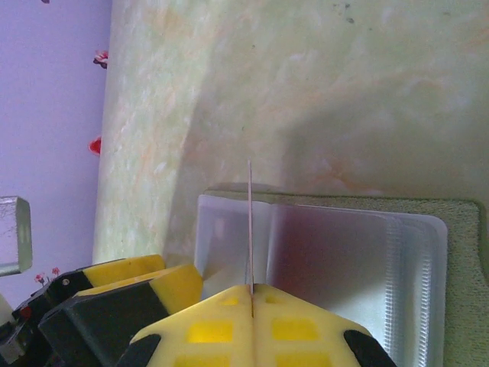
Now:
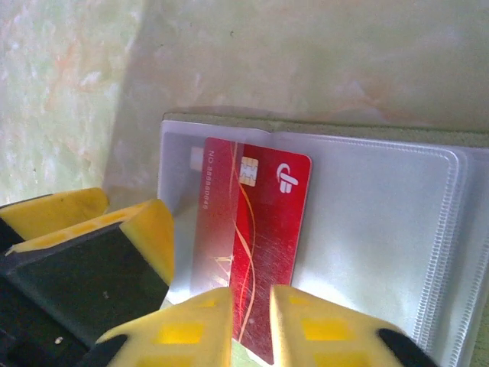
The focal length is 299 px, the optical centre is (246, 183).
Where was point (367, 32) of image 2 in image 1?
[328, 120]
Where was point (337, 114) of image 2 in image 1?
[313, 186]
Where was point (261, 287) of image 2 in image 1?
hidden
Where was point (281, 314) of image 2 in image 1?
on the gripper
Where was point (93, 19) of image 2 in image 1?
[163, 125]
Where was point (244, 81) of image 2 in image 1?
[251, 164]
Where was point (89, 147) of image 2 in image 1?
[155, 221]
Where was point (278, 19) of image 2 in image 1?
[271, 115]
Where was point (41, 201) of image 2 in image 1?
[114, 264]
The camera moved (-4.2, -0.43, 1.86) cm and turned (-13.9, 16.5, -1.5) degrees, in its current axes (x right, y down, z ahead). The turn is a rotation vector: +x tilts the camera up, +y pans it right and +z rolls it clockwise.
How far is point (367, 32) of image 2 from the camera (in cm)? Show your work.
Match in image 1: (328, 120)
Lens distortion: small
Corrected for the turn = (328, 120) rotated by (13.9, -16.5, 1.5) degrees = (245, 43)
Disparity in x = 245 - 367 = -122 px
Pixels from centre = 245 - 246 = -1 px
Depth = (focal length * move right - pixels from centre * move ahead) / disparity = (299 * (-4.2) - (-1) * 1.86) / (-122) = (-1255.8 - (-1.86)) / (-122) = -1253.94 / (-122) = 10.3 cm
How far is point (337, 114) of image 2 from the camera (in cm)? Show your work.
Match in image 1: (313, 186)
Lens distortion: small
Corrected for the turn = (313, 186) rotated by (13.9, -16.5, 1.5) degrees = (227, 113)
Disparity in x = 227 - 337 = -110 px
Pixels from centre = 227 - 246 = -19 px
Depth = (focal length * move right - pixels from centre * move ahead) / disparity = (299 * (-4.2) - (-19) * 1.86) / (-110) = (-1255.8 - (-35.34)) / (-110) = -1220.46 / (-110) = 11.1 cm
